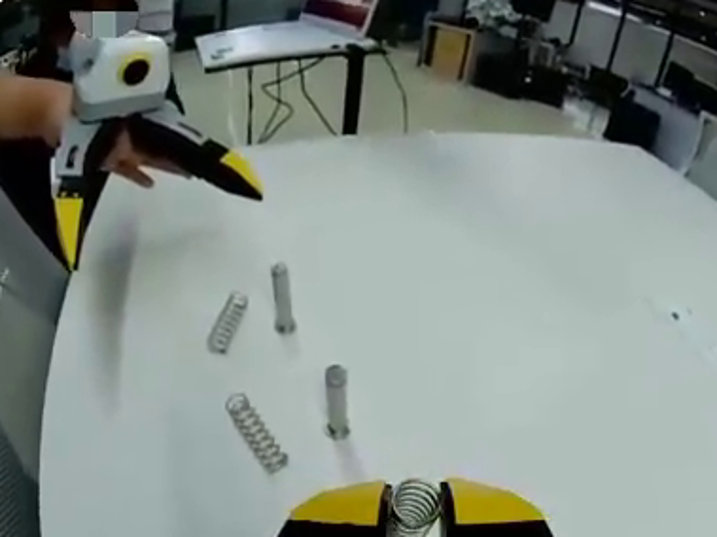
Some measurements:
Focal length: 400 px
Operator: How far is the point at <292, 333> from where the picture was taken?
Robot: 29.5 cm.
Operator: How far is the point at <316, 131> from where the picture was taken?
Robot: 258.1 cm.
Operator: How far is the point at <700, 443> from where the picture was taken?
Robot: 21.2 cm.
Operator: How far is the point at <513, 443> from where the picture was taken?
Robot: 22.6 cm.
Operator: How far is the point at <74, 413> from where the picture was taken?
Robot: 22.1 cm.
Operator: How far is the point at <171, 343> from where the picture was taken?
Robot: 28.0 cm.
